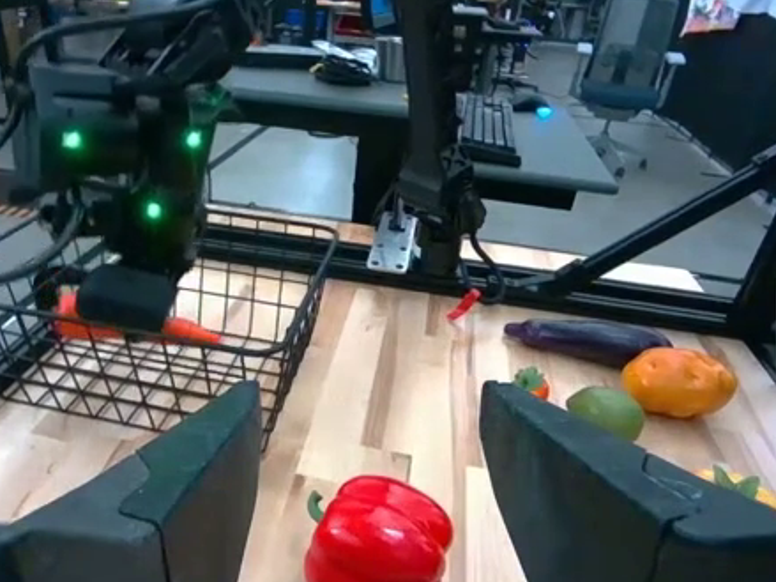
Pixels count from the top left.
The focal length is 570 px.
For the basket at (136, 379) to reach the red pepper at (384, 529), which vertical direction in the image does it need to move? down
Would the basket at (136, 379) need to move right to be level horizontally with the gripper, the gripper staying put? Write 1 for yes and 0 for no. 1
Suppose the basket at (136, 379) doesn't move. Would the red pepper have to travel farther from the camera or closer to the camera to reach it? farther
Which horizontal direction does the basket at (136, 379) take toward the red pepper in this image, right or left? right
